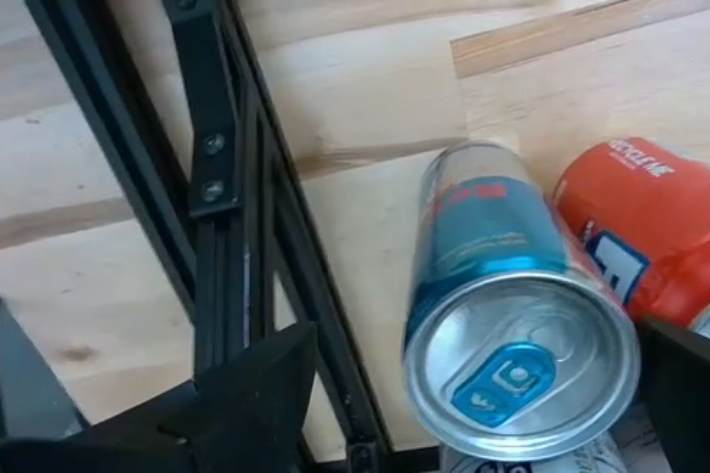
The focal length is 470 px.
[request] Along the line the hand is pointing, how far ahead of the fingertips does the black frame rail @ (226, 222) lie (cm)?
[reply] I'd say 6.9 cm.
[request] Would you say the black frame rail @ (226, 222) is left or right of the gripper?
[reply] My answer: left.
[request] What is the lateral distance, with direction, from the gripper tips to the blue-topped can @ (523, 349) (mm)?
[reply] 13 mm to the right or so.
